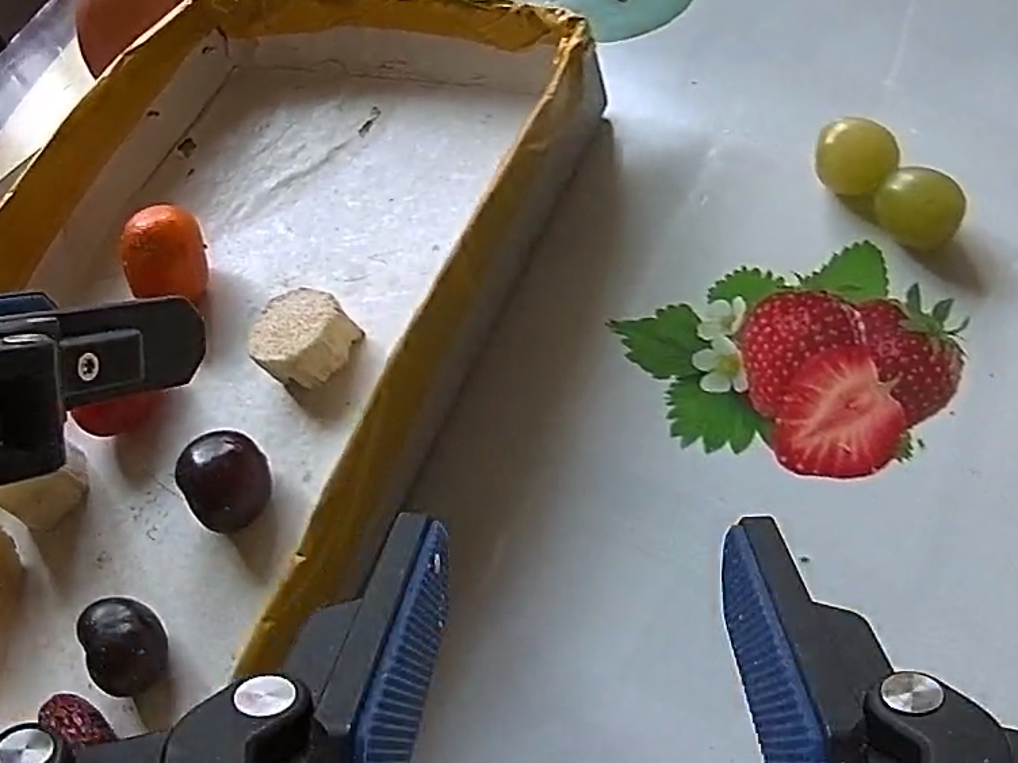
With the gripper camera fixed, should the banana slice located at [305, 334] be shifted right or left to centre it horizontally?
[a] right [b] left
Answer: [a] right
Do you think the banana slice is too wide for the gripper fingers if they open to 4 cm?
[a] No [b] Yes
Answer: [a] No
